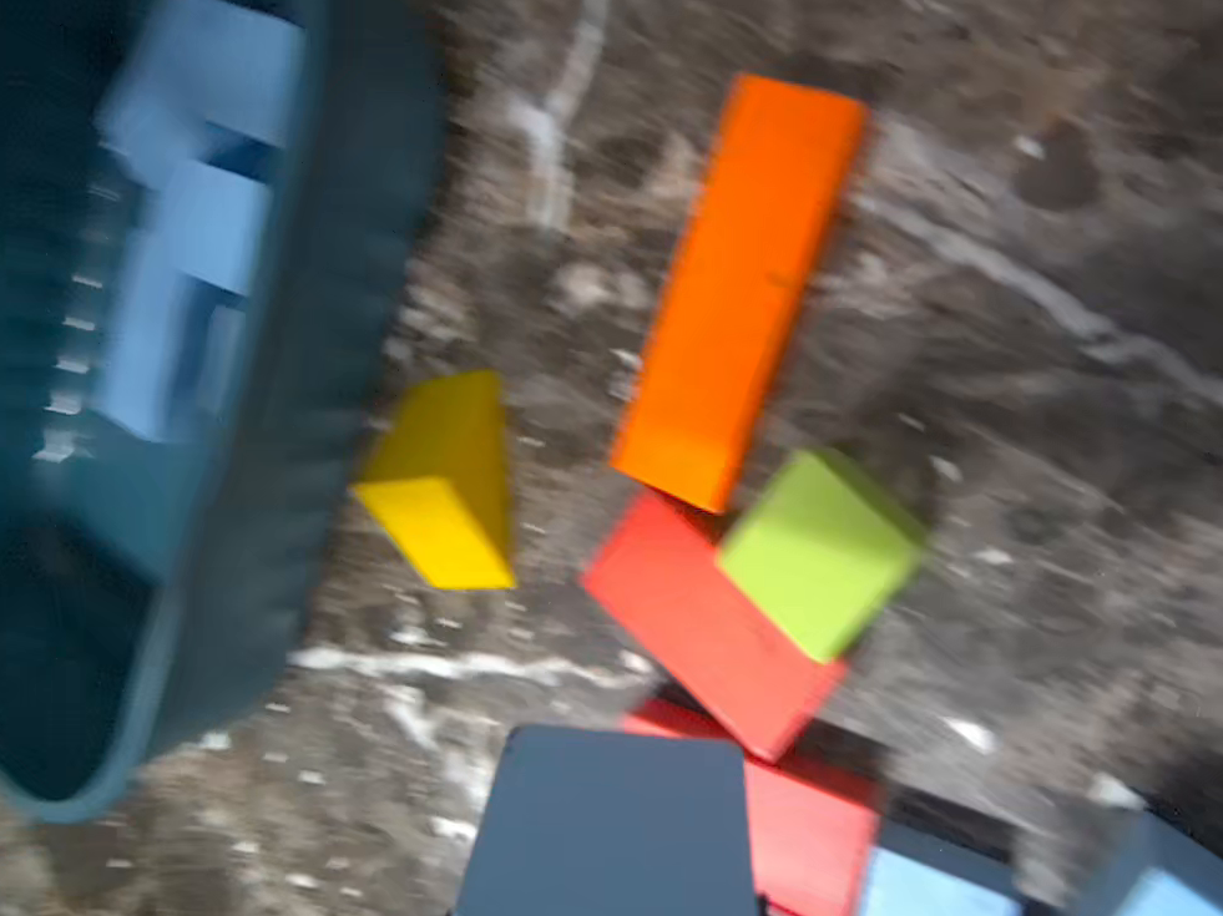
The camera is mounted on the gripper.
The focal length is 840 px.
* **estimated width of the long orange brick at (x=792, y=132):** 31mm
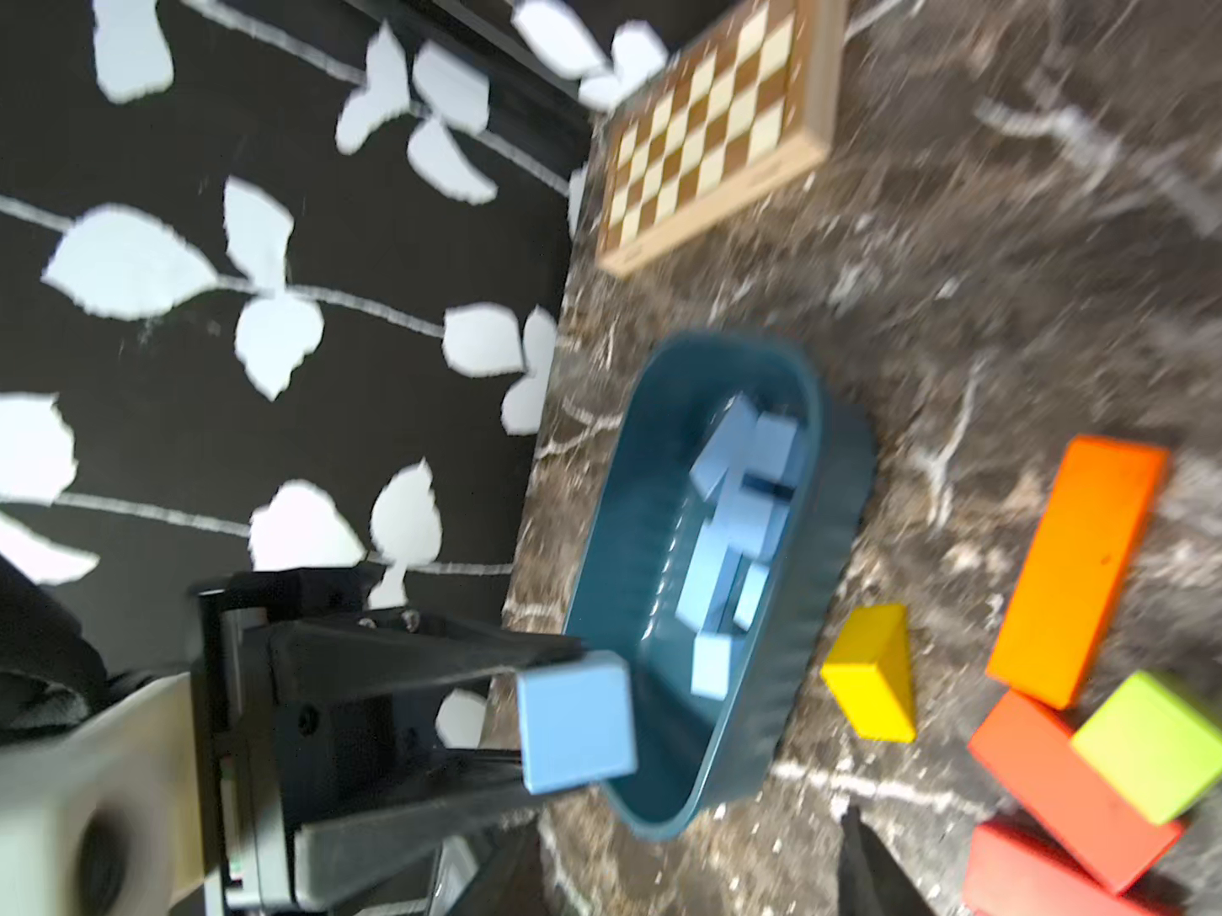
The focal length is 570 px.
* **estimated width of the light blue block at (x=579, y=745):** 32mm
